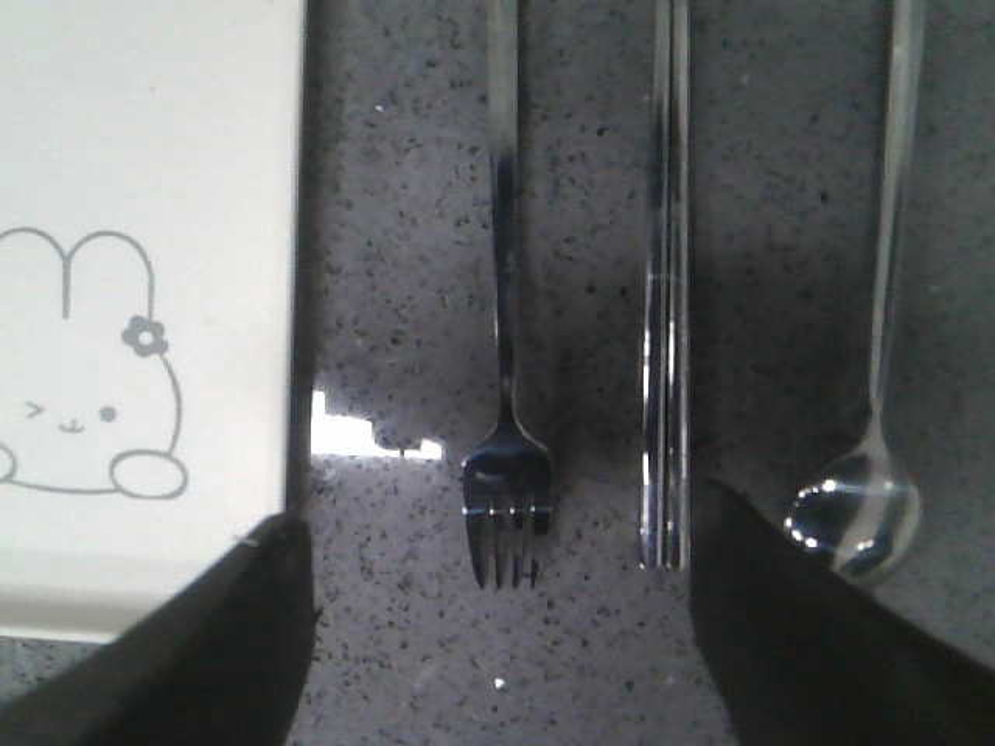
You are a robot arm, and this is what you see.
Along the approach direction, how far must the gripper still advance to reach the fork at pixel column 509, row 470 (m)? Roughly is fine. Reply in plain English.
0.09 m in the pointing direction.

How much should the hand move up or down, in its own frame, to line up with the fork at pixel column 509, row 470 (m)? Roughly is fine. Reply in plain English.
The up/down move of the end effector in its own frame that lines it up with the fork at pixel column 509, row 470 is 0.03 m down.

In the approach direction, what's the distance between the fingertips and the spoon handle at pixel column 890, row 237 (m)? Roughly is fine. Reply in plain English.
0.11 m forward.

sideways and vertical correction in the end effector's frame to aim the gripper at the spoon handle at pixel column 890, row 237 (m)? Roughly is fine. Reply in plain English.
Move 0.10 m to the right and 0.03 m up.

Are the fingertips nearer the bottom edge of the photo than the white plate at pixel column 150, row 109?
Yep.

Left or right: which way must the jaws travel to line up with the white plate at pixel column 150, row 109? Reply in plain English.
Left.

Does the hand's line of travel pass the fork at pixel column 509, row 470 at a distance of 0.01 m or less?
Nope

